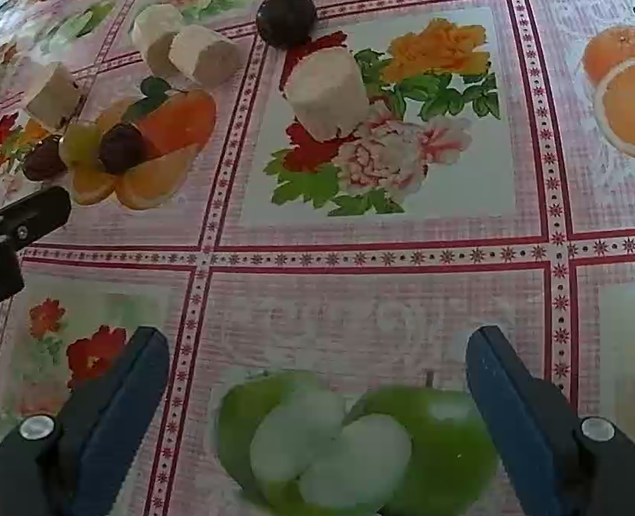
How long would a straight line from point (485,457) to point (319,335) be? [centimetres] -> 6.2 centimetres
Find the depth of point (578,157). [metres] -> 0.131 metres
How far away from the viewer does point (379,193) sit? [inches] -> 6.1 inches
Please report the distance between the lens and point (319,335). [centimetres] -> 14.5 centimetres
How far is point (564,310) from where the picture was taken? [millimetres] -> 119 millimetres
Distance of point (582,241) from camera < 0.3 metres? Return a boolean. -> True
